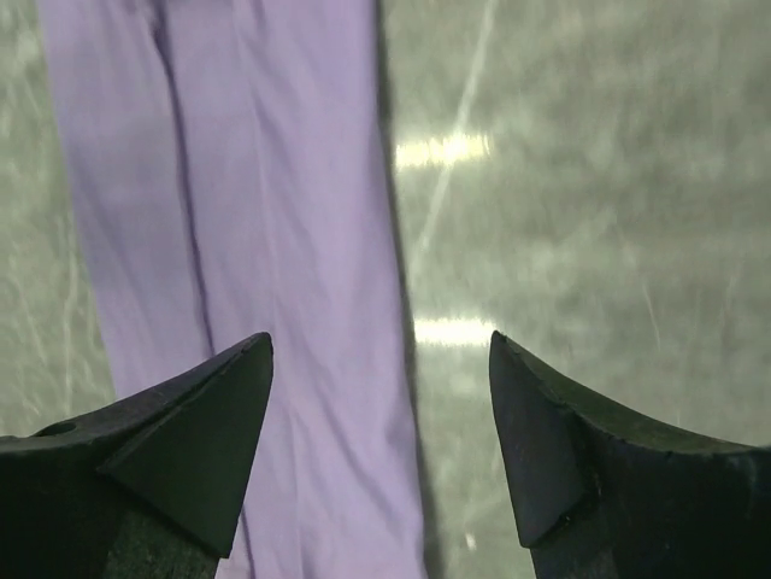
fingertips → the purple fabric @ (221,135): 21.0cm.
